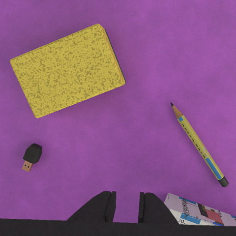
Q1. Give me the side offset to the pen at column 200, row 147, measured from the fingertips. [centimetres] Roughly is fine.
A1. right: 7 centimetres

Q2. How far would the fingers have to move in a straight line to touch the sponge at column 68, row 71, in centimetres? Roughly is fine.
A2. 14 centimetres

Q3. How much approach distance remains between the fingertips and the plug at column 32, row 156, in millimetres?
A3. 113 millimetres

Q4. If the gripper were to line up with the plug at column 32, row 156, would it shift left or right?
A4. left

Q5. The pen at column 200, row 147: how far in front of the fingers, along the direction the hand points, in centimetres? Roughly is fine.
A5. 12 centimetres

